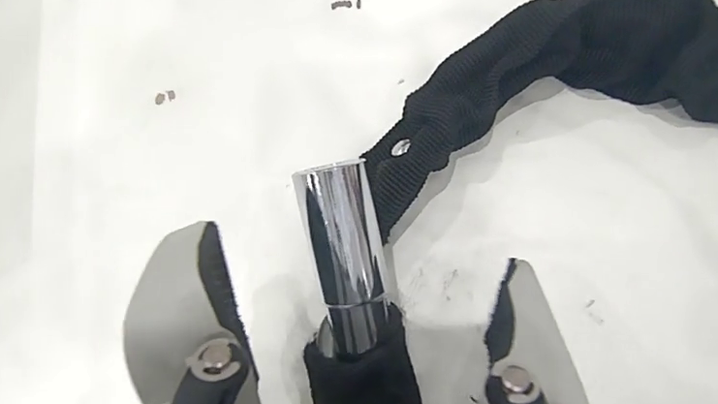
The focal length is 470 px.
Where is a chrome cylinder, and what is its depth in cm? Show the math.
Position in the image: (335, 195)
Edges: (331, 164), (363, 352)
Size in the image = sqrt((363 - 331)^2 + (352 - 164)^2) = 191 px
True size: about 4.7 cm
Distance = focal length * true size / size in the image = 470 * 4.7 / 191 = 11.6 cm
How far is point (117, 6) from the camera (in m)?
0.206
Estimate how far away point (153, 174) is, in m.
0.179
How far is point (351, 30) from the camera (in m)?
0.172
